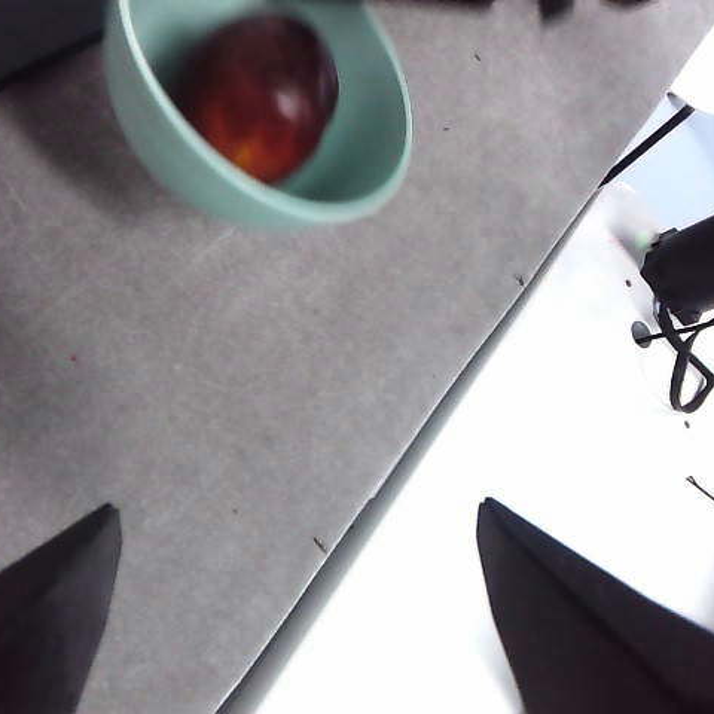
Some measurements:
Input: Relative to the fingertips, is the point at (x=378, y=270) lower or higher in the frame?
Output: higher
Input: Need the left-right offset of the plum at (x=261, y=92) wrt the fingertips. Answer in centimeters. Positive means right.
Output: -1.7
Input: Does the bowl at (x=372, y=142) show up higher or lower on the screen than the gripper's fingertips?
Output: higher
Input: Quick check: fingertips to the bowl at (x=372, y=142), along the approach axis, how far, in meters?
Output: 0.209
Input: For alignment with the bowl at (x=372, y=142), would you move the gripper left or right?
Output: right
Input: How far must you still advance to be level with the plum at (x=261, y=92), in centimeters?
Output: 17.5
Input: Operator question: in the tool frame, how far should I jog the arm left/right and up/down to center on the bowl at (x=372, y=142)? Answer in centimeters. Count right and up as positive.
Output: 3.1, 5.6
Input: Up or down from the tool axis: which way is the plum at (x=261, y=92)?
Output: up
